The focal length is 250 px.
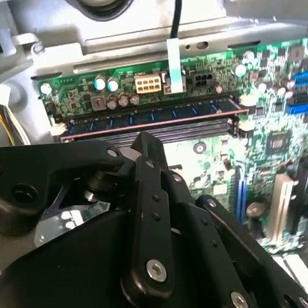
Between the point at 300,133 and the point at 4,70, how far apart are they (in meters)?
0.241

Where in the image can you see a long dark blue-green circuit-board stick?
(149, 118)

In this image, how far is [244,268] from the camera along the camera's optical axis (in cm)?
9.7

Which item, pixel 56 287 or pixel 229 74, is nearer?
pixel 56 287

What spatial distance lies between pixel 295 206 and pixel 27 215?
277 mm

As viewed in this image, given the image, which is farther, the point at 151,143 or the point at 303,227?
the point at 303,227

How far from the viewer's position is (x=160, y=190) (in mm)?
99

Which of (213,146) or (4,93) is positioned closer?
(4,93)

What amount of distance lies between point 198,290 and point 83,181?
0.197ft

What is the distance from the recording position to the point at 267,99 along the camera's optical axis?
0.216 meters

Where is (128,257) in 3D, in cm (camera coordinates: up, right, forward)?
(-2.7, -0.7, 6.5)

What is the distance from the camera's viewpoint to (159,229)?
0.077 m

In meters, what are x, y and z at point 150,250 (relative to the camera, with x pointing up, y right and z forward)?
(-0.026, -0.001, 0.067)

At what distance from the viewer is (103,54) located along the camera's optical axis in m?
0.195

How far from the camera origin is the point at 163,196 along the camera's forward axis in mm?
96

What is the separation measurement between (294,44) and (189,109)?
9.4 cm

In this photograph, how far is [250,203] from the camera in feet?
0.879

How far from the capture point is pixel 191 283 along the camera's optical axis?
72 mm
